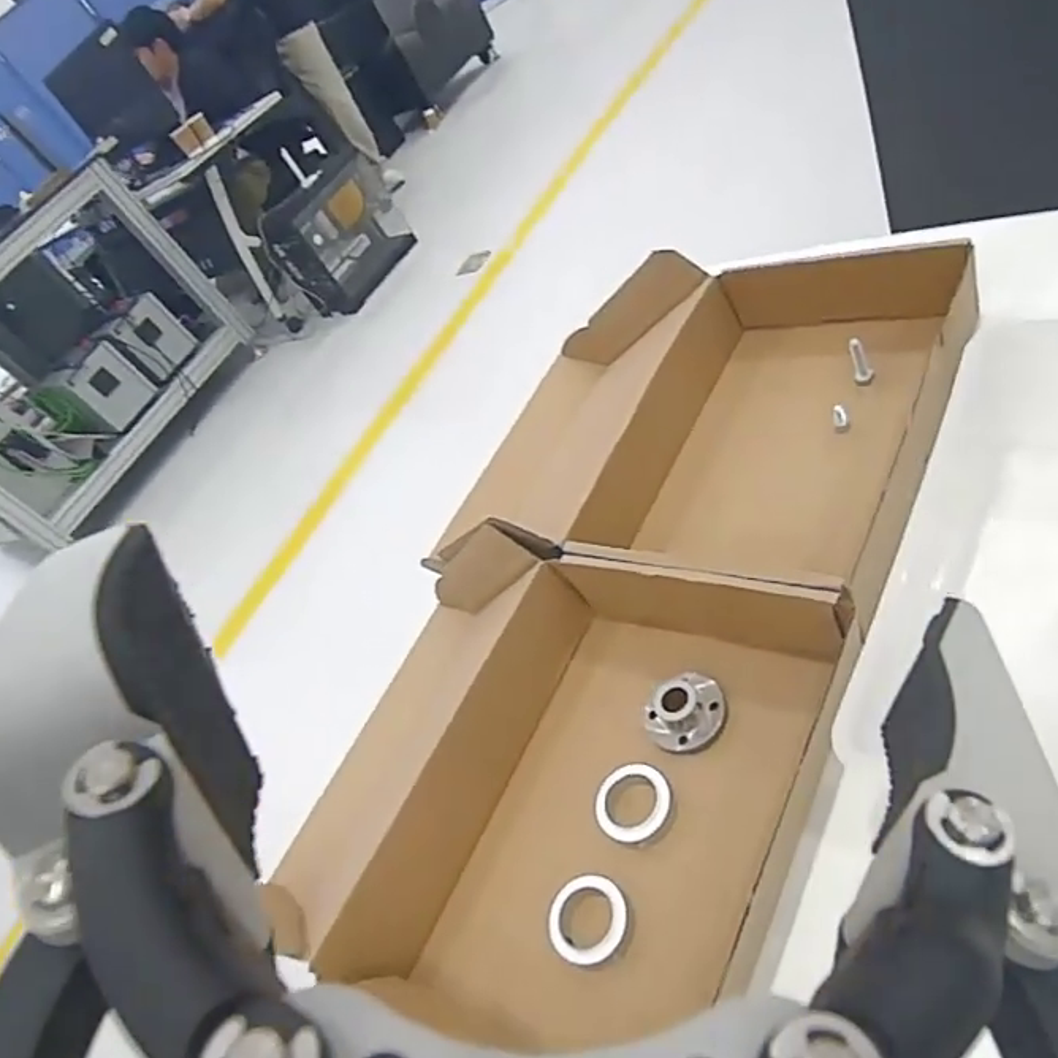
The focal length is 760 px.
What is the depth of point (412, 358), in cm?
260.2
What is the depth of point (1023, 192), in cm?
114.8
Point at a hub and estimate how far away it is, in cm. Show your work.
Position in the image: (681, 711)
Edges: (643, 712), (726, 712)
Apparent size = 726 - 643 = 83 px
Physical size: about 5.3 cm
Distance from the camera = focal length * physical size / apparent size = 760 * 5.3 / 83 = 48.5 cm
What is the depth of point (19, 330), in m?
2.976
